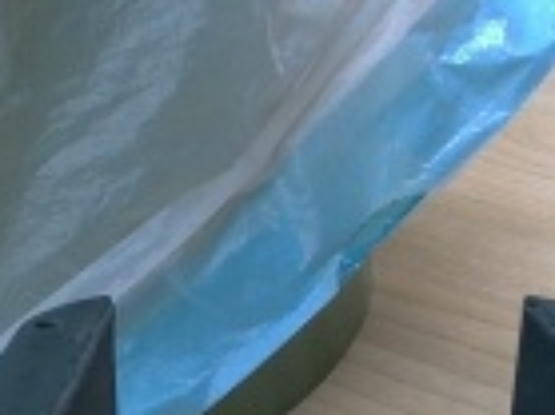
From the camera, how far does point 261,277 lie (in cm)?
16.7

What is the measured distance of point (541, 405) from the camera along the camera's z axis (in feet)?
0.332

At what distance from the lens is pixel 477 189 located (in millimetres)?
304

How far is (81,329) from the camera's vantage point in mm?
99

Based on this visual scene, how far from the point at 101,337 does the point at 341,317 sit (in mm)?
146

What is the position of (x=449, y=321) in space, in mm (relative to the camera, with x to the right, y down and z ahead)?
(48, 32, 245)

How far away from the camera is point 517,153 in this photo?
0.319 metres

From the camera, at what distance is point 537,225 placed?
0.907 feet

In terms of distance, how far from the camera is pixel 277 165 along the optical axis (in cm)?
16.2

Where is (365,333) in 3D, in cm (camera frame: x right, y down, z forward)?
(2.5, 3.7, 25.0)

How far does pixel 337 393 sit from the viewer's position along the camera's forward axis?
22.9 cm

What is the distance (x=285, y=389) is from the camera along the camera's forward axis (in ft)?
0.741

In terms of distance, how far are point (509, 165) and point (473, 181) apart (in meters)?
0.014

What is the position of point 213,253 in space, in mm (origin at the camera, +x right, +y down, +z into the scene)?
(-12, 9, 163)

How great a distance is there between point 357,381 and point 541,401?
133 mm
